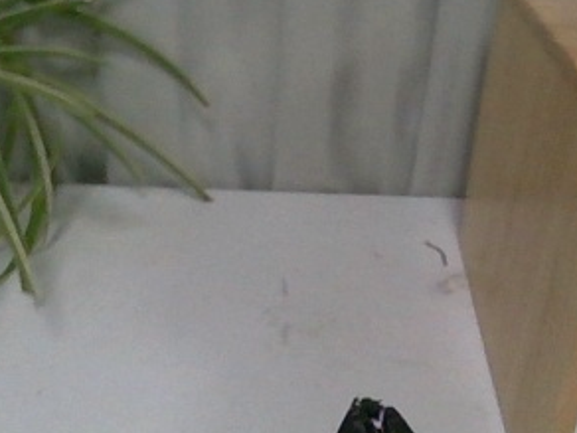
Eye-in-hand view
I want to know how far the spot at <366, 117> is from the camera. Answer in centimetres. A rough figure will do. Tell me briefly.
Looks like 65 centimetres.

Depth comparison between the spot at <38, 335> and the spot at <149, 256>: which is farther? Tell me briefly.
The farther one is the spot at <149, 256>.

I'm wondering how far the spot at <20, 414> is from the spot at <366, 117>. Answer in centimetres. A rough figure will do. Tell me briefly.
About 35 centimetres, straight-line.

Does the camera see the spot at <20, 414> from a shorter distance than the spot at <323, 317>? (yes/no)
yes

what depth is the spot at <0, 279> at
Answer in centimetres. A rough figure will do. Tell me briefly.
About 56 centimetres.

